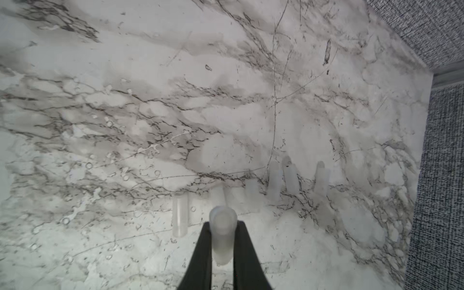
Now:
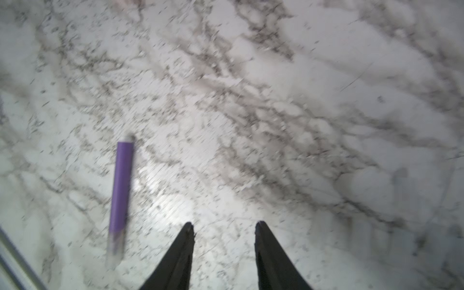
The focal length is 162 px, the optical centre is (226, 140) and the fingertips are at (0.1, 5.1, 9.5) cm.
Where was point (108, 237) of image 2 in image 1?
out of view
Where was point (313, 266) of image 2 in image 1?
[186, 253]
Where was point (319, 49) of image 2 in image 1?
[128, 22]
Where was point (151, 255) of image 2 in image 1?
out of view
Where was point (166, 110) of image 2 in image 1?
out of view
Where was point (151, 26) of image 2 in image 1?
out of view
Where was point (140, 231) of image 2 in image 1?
out of view
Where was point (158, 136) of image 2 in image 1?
out of view
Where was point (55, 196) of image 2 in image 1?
out of view
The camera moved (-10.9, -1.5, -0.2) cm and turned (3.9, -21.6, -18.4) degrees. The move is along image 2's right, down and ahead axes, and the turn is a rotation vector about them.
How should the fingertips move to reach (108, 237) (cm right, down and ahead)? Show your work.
Same point in image 1: out of view, so can't triangulate
Depth by eye ≈ 17.7 cm
Right of the camera ≈ -12.8 cm
Down from the camera ≈ 9.9 cm
Offset = (right, down, depth) - fingertips = (-12.8, 9.9, 17.7) - (0.1, 5.1, 9.5) = (-12.9, 4.8, 8.2) cm
Would the fingertips close on that exact spot? no
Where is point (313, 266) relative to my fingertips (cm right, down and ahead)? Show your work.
Same point in image 1: (186, 253)
Lens distortion: small
With the camera's turn undone = (186, 253) rotated by (-3.9, 21.6, 18.4) degrees = (212, 254)
Disparity in x = 212 - 313 = -101 px
Pixels from centre = 212 - 226 = -14 px
Depth = (focal length · move right - pixels from centre · move ahead) / disparity = (162 · (-10.9) - (-14) · (-0.2)) / (-101) = (-1765.8 - 2.8) / (-101) = -1768.6 / (-101) = 17.5 cm
Right of the camera ≈ 9.4 cm
Down from the camera ≈ 12.7 cm
Offset = (right, down, depth) - fingertips = (9.4, 12.7, 17.5) - (0.1, 5.1, 9.5) = (9.3, 7.6, 8.0) cm
Would the fingertips close on that exact spot? no
